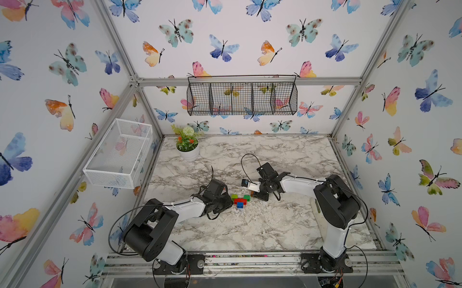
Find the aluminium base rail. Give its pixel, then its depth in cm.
(369, 263), 77.0 cm
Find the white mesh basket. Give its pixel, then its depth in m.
(121, 154), 0.884 m
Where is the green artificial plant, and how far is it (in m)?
(187, 140), 0.988 m
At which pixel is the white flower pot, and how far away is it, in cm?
(189, 155), 104.6 cm
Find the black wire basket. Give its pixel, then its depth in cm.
(244, 94), 99.0 cm
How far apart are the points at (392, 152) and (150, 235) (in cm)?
96.8
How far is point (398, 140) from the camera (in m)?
0.760
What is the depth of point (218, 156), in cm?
112.6
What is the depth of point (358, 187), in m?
1.023
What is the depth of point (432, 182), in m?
0.623
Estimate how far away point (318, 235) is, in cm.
83.3
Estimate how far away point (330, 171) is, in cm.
105.1
